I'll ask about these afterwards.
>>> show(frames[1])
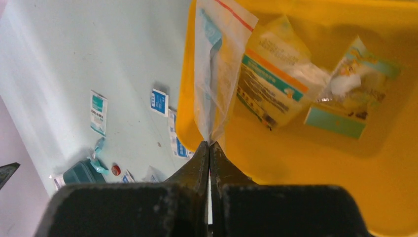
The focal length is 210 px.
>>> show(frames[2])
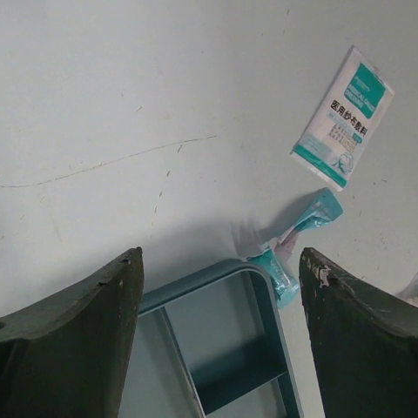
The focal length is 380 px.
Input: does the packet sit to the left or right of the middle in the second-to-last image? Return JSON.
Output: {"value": "right"}
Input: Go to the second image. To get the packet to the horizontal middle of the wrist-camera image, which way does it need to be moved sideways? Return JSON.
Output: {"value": "left"}
